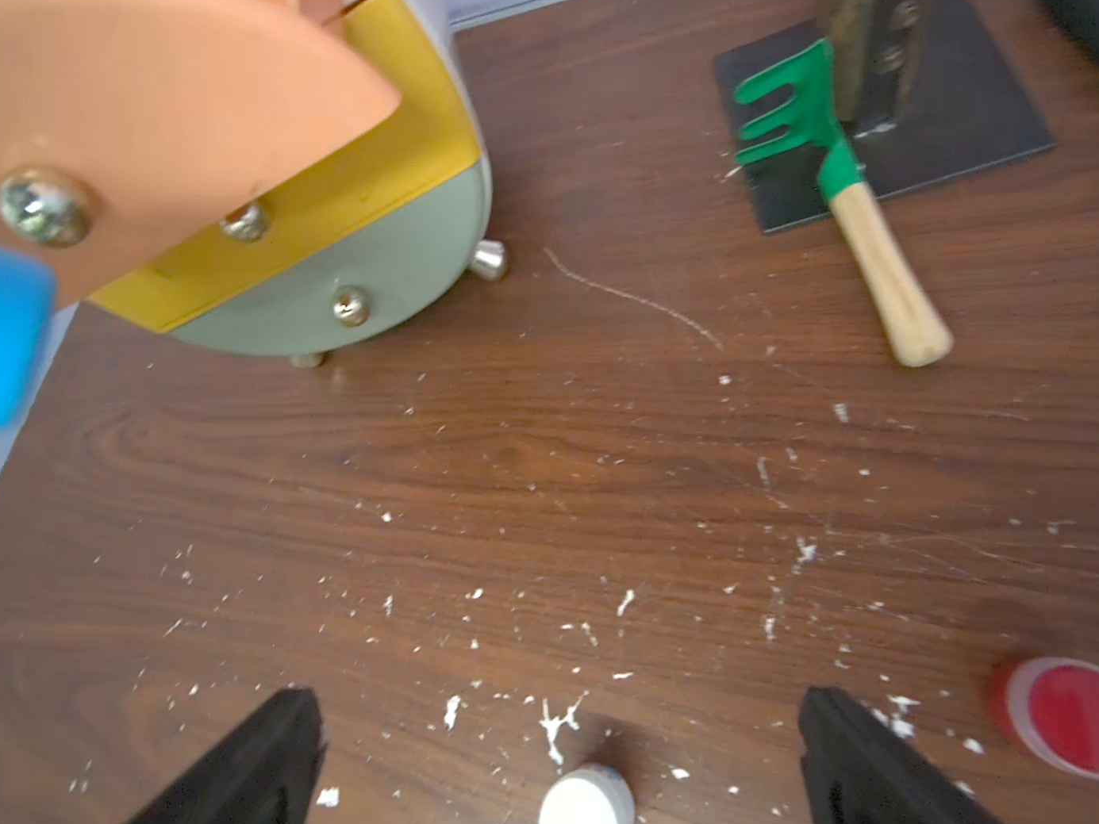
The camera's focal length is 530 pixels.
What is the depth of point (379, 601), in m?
0.321
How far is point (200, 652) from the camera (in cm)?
35.5
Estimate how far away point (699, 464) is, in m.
0.283
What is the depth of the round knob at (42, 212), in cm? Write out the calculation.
Actual span ≈ 2.2 cm
Edges: (32, 242), (57, 172)
Apparent span = √((57 − 32)² + (242 − 172)²) = 74 px
Depth = focal length × actual span ÷ apparent span = 530 × 2.2 ÷ 74 = 15.8 cm
